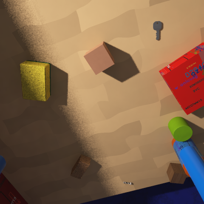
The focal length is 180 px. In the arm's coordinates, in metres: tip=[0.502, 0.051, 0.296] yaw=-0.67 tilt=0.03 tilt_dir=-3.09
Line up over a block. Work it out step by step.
Block: at (99, 58)
Going straight down, the gripper lands at: (105, 56)
Gap right in the image: about -0.013 m
Gap up in the image: about -0.005 m
Image right, in the arm's axes = (cos(yaw), sin(yaw)) = (cos(-0.67), sin(-0.67)) = (0.784, -0.621)
Image up, in the arm's axes = (-sin(yaw), cos(yaw)) = (0.621, 0.784)
Move = gap right * image right + gap up * image up = -0.013 * (0.784, -0.621) + (-0.005) * (0.621, 0.784) = (-0.013, 0.004) m
New position = tip + move = (0.502, 0.051) + (-0.013, 0.004) = (0.489, 0.055) m
Length of the move = sqrt((-0.013)^2 + 0.004^2) = 0.014 m
Lined up before the move (within 0.02 m)? 0.014 < 0.02, so yes
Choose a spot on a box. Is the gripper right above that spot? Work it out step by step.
Box: at (201, 75)
Going straight down, the gripper lands at: (105, 56)
Gap right in the image: about 0.218 m
Gap up in the image: about -0.051 m
Image right, in the arm's axes = (cos(yaw), sin(yaw)) = (cos(-0.67), sin(-0.67)) = (0.784, -0.621)
Image up, in the arm's axes = (-sin(yaw), cos(yaw)) = (0.621, 0.784)
Move = gap right * image right + gap up * image up = 0.218 * (0.784, -0.621) + (-0.051) * (0.621, 0.784) = (0.139, -0.175) m
New position = tip + move = (0.502, 0.051) + (0.139, -0.175) = (0.641, -0.124) m
Length of the move = sqrt(0.139^2 + (-0.175)^2) = 0.223 m
Lined up (within 0.02 m)? 0.223 >= 0.02, so no
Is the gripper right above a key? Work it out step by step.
Key: at (157, 28)
Going straight down, the gripper lands at: (105, 56)
Gap right in the image: about 0.116 m
Gap up in the image: about 0.048 m
Image right, in the arm's axes = (cos(yaw), sin(yaw)) = (cos(-0.67), sin(-0.67)) = (0.784, -0.621)
Image up, in the arm's axes = (-sin(yaw), cos(yaw)) = (0.621, 0.784)
Move = gap right * image right + gap up * image up = 0.116 * (0.784, -0.621) + 0.048 * (0.621, 0.784) = (0.121, -0.034) m
New position = tip + move = (0.502, 0.051) + (0.121, -0.034) = (0.623, 0.017) m
Length of the move = sqrt(0.121^2 + (-0.034)^2) = 0.126 m
Lined up (within 0.02 m)? 0.126 >= 0.02, so no
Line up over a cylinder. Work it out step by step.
Cylinder: at (179, 129)
Going straight down, the gripper lands at: (105, 56)
Gap right in the image: about 0.186 m
Gap up in the image: about -0.192 m
Image right, in the arm's axes = (cos(yaw), sin(yaw)) = (cos(-0.67), sin(-0.67)) = (0.784, -0.621)
Image up, in the arm's axes = (-sin(yaw), cos(yaw)) = (0.621, 0.784)
Move = gap right * image right + gap up * image up = 0.186 * (0.784, -0.621) + (-0.192) * (0.621, 0.784) = (0.027, -0.266) m
New position = tip + move = (0.502, 0.051) + (0.027, -0.266) = (0.529, -0.215) m
Length of the move = sqrt(0.027^2 + (-0.266)^2) = 0.267 m
Lined up before the move (within 0.02 m)? 0.267 >= 0.02, so no
